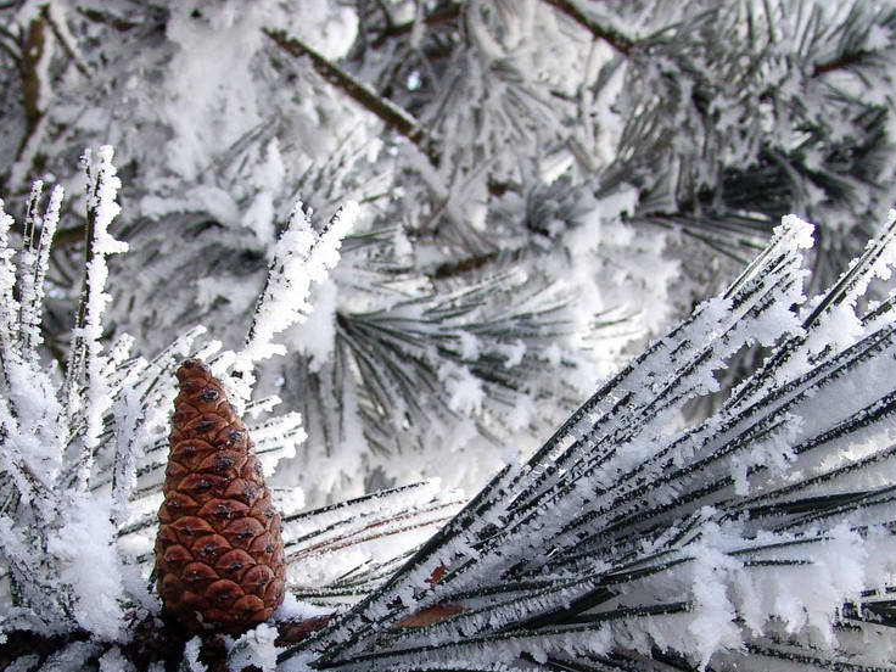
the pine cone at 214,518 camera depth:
0.318 m
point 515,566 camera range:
0.307 m
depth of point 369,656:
0.304 m
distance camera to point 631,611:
0.282 m
